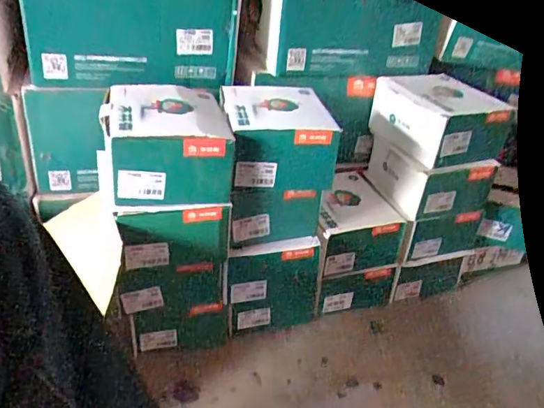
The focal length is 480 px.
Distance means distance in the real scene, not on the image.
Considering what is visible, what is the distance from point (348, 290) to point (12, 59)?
679mm

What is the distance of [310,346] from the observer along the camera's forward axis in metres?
0.87

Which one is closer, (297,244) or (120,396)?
(120,396)

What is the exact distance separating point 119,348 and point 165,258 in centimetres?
22.6

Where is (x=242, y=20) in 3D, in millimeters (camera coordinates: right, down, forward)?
(-55, -346, 911)

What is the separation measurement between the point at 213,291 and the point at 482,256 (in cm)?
59.8

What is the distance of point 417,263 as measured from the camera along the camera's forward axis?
37.67 inches

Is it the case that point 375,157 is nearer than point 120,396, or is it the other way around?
point 120,396

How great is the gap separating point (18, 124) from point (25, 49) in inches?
4.61

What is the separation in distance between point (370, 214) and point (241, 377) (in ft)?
1.20

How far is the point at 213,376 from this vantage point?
832 millimetres

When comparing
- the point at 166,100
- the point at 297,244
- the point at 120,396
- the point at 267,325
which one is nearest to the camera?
the point at 120,396

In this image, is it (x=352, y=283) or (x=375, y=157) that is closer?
(x=352, y=283)

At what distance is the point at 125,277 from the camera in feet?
2.32

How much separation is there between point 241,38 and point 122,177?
18.97 inches

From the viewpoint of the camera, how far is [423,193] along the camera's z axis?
0.86m

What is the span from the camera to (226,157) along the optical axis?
66.2 centimetres

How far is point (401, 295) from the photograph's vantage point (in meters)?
0.97

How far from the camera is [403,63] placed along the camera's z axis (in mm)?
982

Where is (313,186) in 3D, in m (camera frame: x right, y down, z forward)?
(0.065, -0.027, 0.760)

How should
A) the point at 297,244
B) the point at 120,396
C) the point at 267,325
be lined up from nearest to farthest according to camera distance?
the point at 120,396 → the point at 297,244 → the point at 267,325

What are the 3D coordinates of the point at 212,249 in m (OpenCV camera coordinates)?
(-0.091, 0.070, 0.740)

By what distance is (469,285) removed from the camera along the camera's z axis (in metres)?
1.04
